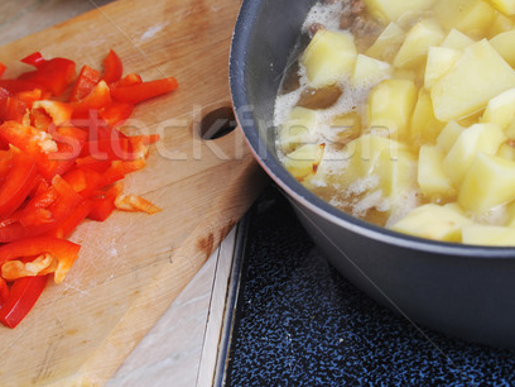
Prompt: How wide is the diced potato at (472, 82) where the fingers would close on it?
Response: Approximately 2.1 cm

